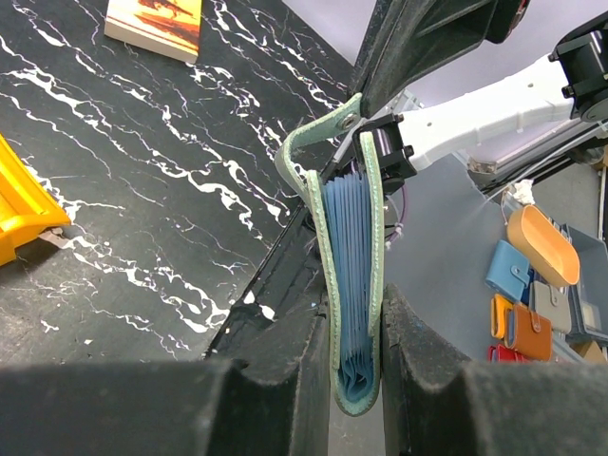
| max dimension of the orange tray at pixel [537, 239] | 20 cm. |
| nearest pick (the wallet at pixel [528, 339], the orange tray at pixel [537, 239]) | The wallet. |
| spatial distance the wallet at pixel [528, 339] to the orange tray at pixel [537, 239] | 22 cm. |
